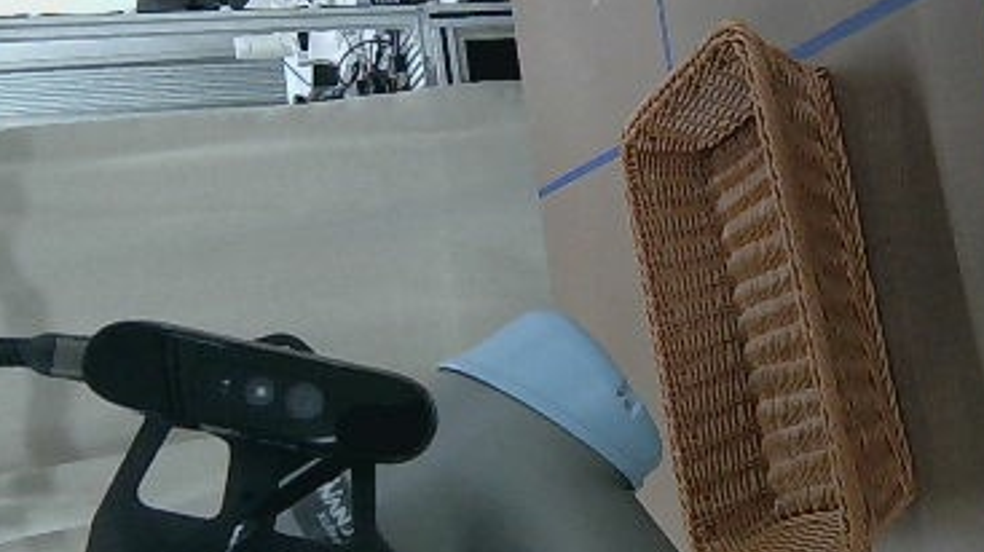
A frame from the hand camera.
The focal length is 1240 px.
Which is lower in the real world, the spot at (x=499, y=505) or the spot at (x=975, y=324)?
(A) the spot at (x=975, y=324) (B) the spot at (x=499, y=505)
A
